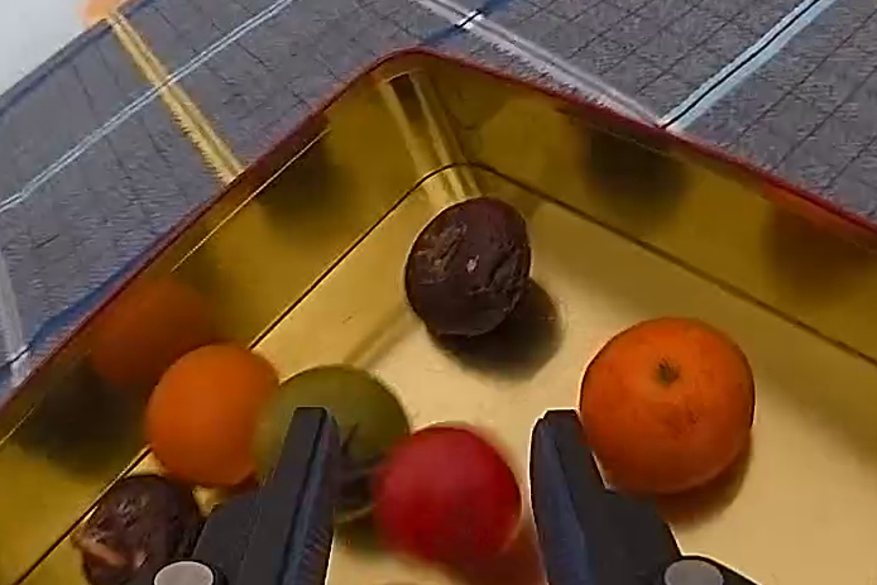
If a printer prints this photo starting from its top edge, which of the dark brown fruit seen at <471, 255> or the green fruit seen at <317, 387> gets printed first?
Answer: the dark brown fruit
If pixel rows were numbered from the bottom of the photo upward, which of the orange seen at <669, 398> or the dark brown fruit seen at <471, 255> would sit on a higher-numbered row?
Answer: the dark brown fruit
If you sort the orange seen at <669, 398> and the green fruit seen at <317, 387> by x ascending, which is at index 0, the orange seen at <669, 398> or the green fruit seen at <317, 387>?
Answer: the green fruit
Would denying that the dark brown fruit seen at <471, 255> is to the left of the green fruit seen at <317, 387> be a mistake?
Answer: no
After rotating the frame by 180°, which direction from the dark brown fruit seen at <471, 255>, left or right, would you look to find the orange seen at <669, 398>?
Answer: left
